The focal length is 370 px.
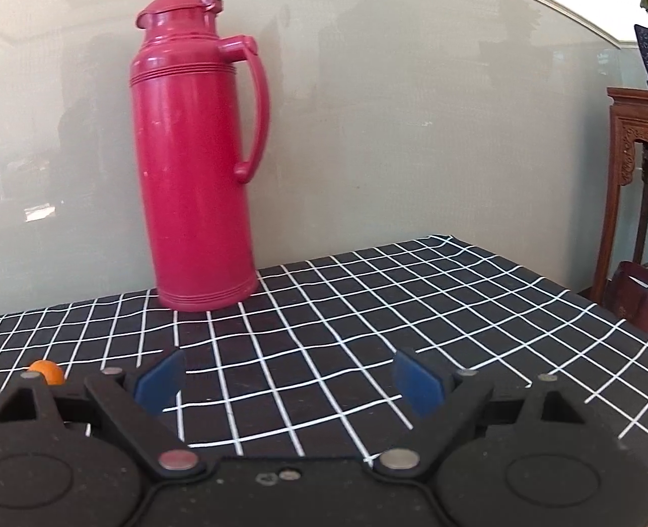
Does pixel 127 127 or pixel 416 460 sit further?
pixel 127 127

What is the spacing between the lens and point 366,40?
50.5 cm

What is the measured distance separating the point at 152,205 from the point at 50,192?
0.183 metres

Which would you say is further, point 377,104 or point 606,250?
point 606,250

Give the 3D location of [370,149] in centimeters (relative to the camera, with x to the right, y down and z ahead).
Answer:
(7.4, -17.5, 56.0)

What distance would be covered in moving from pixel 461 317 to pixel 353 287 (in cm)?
14.0

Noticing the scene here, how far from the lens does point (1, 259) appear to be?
15.58 inches

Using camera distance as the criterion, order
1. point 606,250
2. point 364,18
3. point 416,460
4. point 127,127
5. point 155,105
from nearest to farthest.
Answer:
point 416,460 < point 155,105 < point 127,127 < point 364,18 < point 606,250

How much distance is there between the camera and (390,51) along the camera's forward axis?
1.721 ft

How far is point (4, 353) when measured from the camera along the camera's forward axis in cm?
30.0

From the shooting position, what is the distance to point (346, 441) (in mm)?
227

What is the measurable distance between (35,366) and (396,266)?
17.48 inches

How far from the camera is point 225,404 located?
263 mm

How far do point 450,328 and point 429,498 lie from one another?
0.324 metres

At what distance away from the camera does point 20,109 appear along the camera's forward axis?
353mm

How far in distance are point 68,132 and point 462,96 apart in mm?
638

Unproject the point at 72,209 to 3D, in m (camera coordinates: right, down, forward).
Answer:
(-0.341, -0.075, 0.425)

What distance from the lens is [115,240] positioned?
461 millimetres

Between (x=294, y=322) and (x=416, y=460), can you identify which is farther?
(x=294, y=322)

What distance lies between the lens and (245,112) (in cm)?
46.1

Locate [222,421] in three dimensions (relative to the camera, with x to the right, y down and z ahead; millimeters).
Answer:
(-71, 114, 245)

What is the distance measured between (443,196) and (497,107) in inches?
8.80

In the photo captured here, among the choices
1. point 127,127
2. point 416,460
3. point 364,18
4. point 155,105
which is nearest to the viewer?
point 416,460
